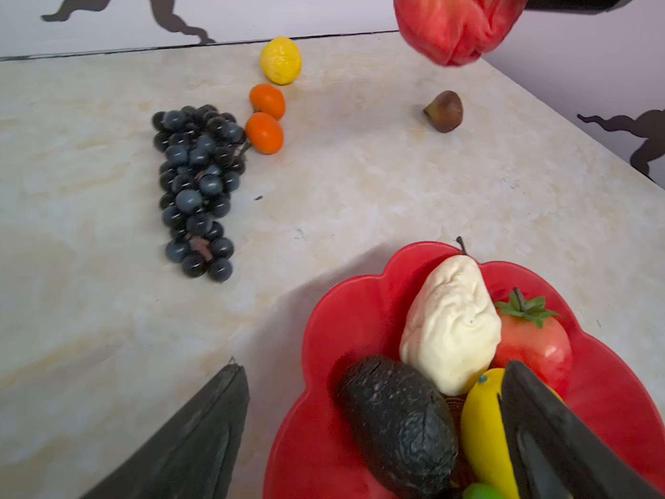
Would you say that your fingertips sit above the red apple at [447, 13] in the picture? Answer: No.
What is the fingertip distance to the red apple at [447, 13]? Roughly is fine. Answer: Close to 6 inches.
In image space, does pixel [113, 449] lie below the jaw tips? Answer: Yes.
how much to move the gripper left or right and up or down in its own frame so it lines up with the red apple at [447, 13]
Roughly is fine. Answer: You'd move 1 inch to the right and 4 inches up.
